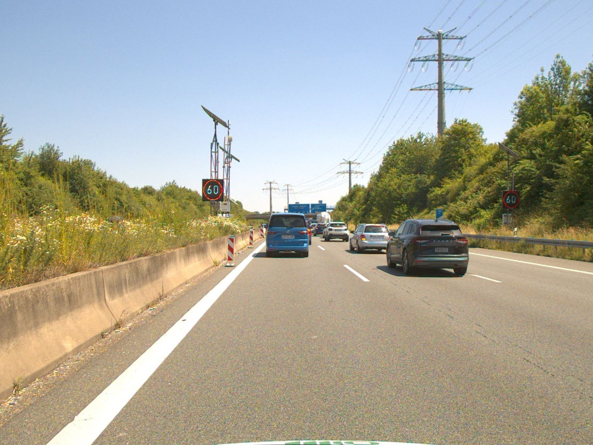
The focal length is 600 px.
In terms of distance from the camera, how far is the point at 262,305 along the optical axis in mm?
11020

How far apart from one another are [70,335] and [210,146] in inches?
999

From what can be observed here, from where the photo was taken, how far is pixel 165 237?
1490 centimetres

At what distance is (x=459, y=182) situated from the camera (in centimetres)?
6645

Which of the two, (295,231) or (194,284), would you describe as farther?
(295,231)

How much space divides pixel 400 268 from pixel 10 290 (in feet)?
50.6

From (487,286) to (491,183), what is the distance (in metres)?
41.5

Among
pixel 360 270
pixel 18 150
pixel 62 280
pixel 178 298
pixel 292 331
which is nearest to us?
pixel 62 280

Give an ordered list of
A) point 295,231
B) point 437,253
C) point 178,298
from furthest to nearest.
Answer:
point 295,231
point 437,253
point 178,298

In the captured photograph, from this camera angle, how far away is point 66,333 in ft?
22.3

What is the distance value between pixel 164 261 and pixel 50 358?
668cm

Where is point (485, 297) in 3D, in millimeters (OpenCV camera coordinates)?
(3871, 1468, 12219)

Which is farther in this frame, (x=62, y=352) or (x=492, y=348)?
(x=492, y=348)

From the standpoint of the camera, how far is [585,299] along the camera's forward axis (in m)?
11.9

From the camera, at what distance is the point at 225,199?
36.8 m

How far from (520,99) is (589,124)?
15.3 meters

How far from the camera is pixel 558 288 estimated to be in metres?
14.1

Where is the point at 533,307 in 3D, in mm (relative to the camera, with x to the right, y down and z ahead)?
(4326, 1480, 10923)

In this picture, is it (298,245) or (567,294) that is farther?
(298,245)

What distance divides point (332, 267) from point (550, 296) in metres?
8.76

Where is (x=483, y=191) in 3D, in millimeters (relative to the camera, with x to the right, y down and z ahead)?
(16565, -2630, 52872)

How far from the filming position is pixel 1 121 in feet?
210

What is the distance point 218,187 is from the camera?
31.6m
